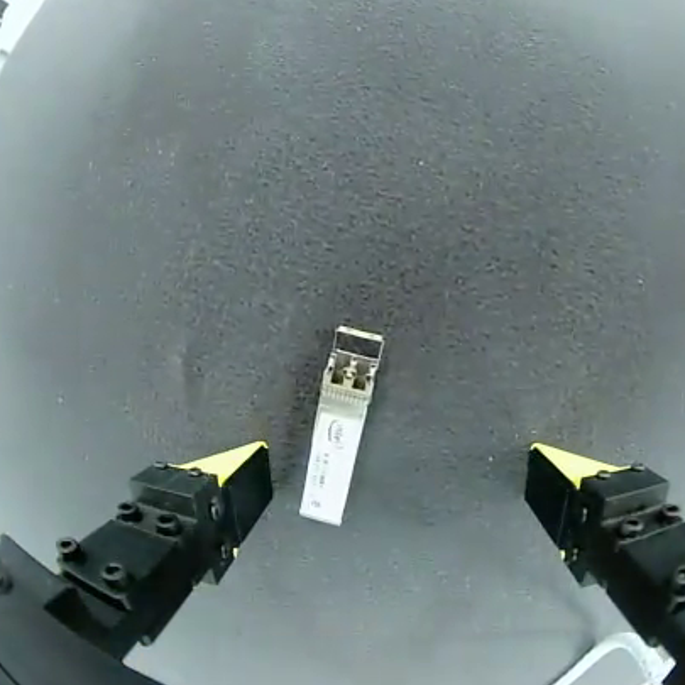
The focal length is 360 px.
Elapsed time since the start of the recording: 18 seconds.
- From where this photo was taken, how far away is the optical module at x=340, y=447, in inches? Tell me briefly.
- About 3.8 inches from the camera.
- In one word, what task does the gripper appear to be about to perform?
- Grasping
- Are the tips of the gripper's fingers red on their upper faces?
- No, they are yellow.
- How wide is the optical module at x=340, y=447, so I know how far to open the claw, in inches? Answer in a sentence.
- It measures about 0.5 inches.
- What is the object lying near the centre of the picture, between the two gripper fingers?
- An optical transceiver module.
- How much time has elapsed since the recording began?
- 18 seconds.
